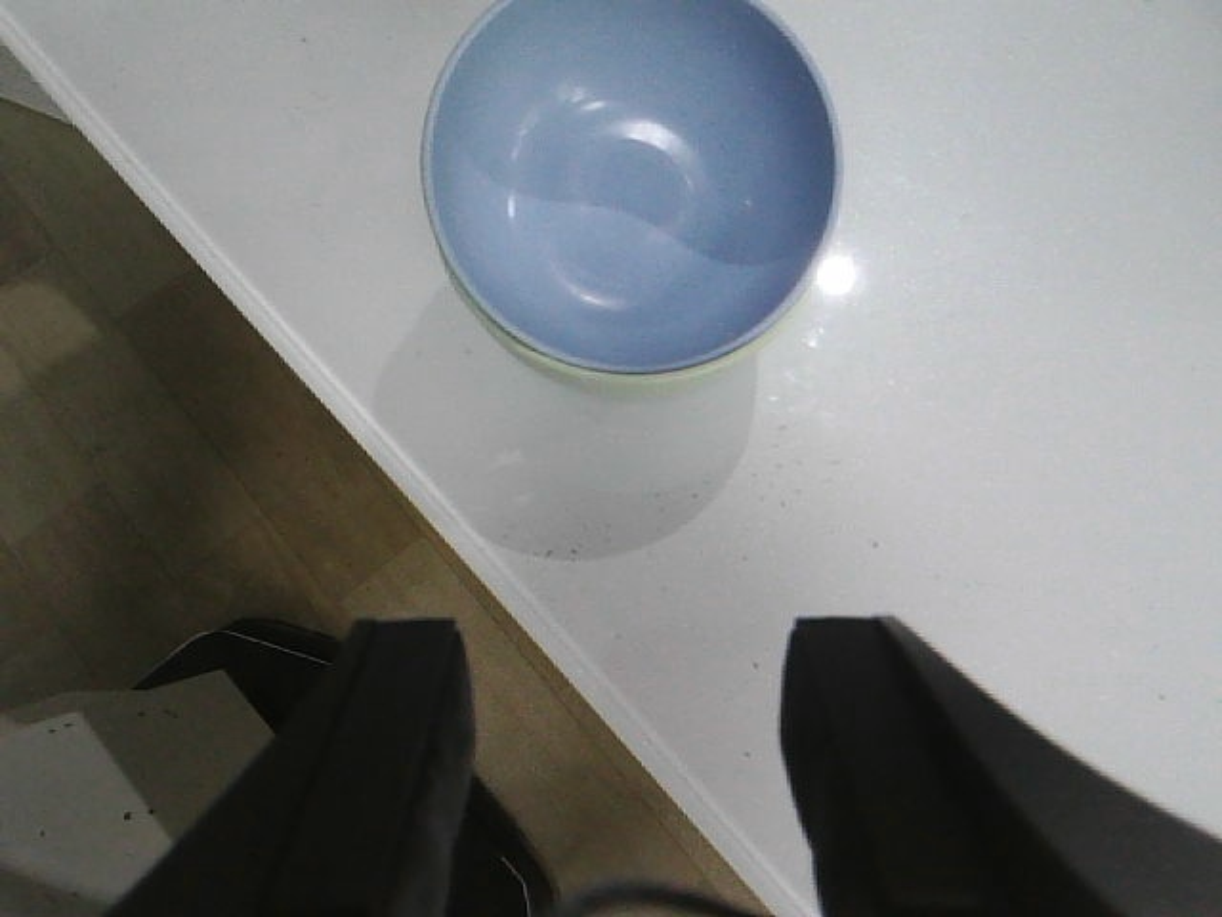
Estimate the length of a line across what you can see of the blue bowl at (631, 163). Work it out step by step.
Real size ≈ 13.3 cm
Edges: (424, 186), (833, 186)
Apparent size = 833 - 424 = 409 px
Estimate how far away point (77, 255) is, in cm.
119.4
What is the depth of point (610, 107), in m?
0.350
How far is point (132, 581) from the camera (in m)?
1.052
